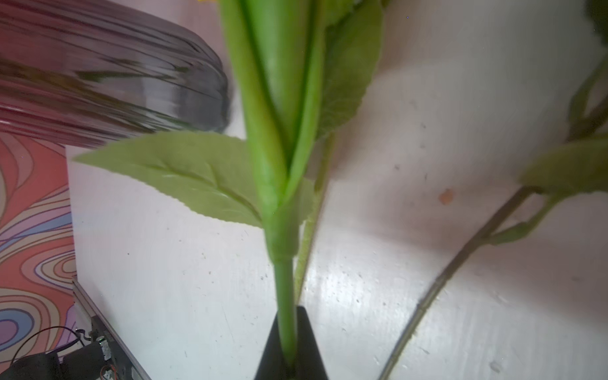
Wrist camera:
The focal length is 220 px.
point 368,241 camera distance: 13.7 centimetres
point 529,195 range from camera: 9.8 centimetres
point 529,195 → point 464,223 length: 2.5 centimetres
